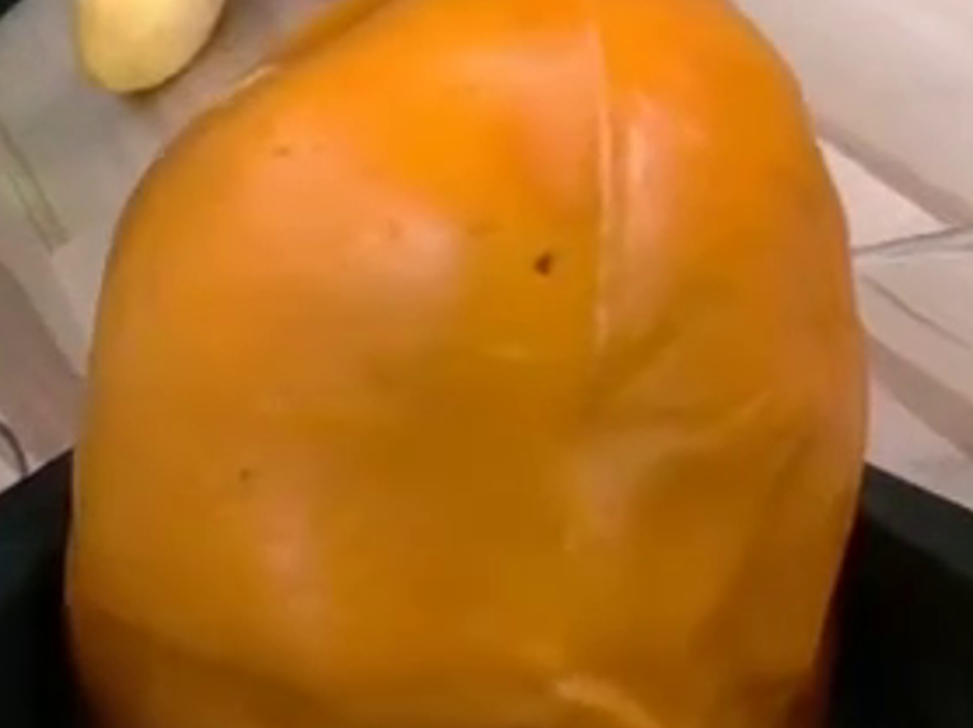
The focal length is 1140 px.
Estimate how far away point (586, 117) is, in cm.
6.9
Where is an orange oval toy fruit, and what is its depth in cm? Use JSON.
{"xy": [467, 456], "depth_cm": 6.8}
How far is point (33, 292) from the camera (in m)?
0.454
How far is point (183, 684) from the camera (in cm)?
7.2
